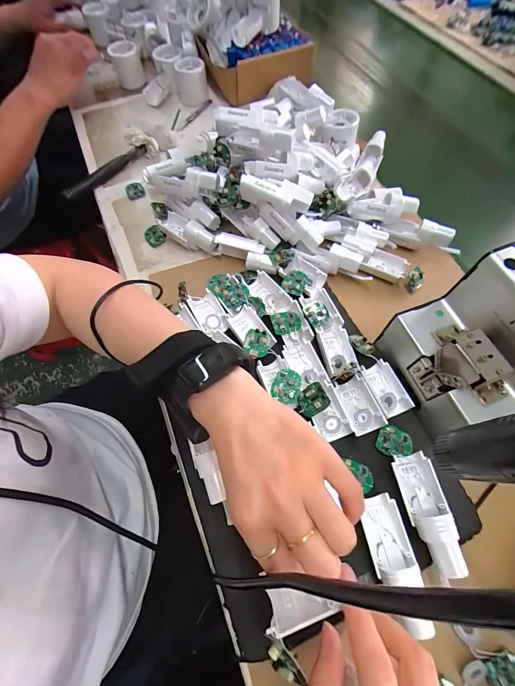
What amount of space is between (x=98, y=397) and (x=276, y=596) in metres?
0.40

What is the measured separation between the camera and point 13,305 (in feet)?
0.74

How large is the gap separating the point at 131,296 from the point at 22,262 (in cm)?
9.1

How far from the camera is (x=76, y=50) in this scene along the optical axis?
0.54 m

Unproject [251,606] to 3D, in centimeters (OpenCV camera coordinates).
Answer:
(-0.5, 23.2, 25.7)

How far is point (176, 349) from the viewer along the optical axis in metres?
0.22

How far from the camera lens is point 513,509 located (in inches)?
11.34

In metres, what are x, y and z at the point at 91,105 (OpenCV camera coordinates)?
(-0.341, -0.487, 0.600)

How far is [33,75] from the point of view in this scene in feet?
1.73

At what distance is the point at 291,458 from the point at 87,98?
794 millimetres

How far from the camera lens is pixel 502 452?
0.16m

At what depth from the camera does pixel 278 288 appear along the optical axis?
0.36 m

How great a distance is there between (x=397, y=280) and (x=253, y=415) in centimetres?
30.0

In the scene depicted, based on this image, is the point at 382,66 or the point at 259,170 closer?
the point at 259,170

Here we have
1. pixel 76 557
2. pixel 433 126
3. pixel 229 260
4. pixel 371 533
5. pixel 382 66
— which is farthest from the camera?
pixel 433 126

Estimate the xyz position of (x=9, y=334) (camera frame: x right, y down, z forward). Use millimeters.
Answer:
(-196, -6, 232)

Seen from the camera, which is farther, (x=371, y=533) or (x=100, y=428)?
(x=100, y=428)

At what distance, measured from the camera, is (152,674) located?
0.40 metres

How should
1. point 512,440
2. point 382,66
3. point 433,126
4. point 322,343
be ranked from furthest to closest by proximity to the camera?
point 433,126
point 382,66
point 322,343
point 512,440

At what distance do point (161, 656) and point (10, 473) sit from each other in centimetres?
39.9

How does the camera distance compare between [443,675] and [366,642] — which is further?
[443,675]

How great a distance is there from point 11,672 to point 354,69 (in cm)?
105.8

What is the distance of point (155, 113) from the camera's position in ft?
1.89
